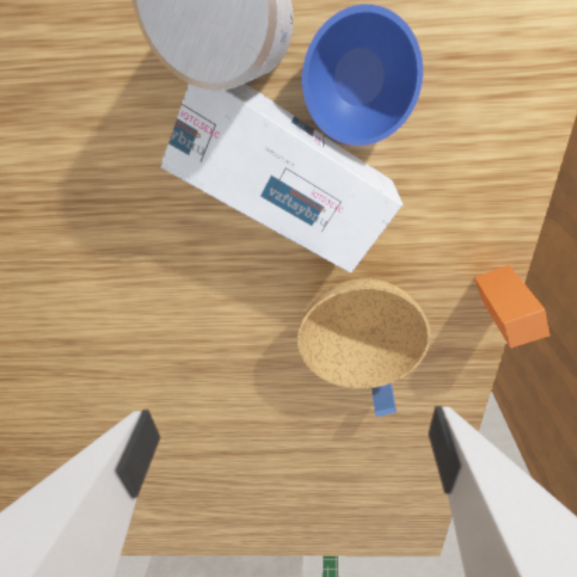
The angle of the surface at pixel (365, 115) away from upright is 45 deg.
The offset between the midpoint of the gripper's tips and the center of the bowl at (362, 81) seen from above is 9.1 cm.
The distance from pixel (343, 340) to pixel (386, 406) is 9.5 cm.
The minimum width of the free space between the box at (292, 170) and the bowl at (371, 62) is 0.8 cm.
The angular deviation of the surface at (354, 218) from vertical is 90 deg.
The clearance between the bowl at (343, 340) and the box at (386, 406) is 4.5 cm.
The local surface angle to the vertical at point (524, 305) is 0 deg.
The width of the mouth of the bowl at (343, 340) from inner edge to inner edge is 12.8 cm.
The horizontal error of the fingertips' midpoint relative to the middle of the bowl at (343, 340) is 14.7 cm.
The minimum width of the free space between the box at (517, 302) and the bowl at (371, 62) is 18.3 cm.
